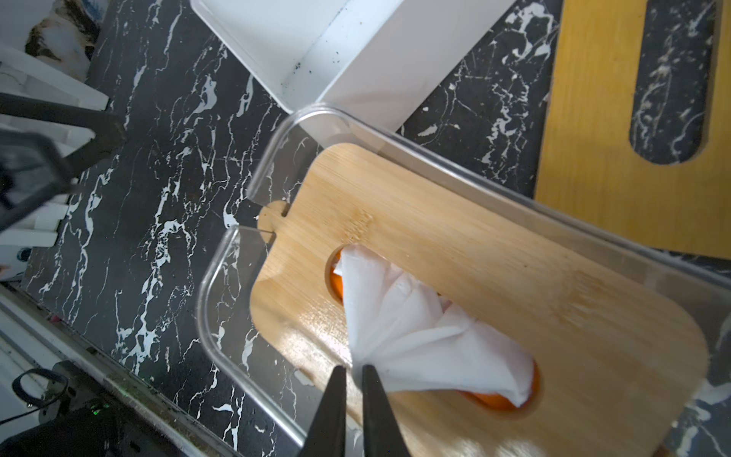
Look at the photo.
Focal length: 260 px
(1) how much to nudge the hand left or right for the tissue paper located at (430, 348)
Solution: 3.0 cm right
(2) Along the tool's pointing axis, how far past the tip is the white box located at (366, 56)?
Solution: 8.7 cm
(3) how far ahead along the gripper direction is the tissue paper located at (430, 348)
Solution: 1.0 cm
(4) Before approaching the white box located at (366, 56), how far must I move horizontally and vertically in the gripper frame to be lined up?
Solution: 0.5 cm right and 10.4 cm up
